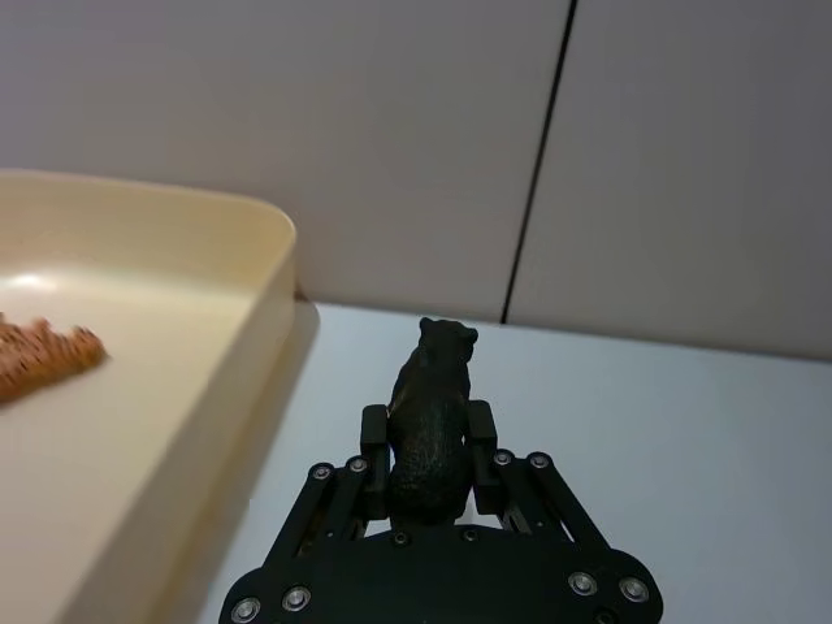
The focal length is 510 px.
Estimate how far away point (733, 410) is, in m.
0.346
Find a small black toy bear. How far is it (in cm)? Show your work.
Position in the image: (430, 414)
Opposite edges: (387, 421), (466, 423)
Apparent size = √((466 - 387)² + (423 - 421)²) = 79 px
True size ≈ 2.5 cm
Distance from the camera = focal length · true size / apparent size = 510 · 2.5 / 79 = 16.1 cm
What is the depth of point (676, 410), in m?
0.342
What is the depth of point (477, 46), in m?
0.287
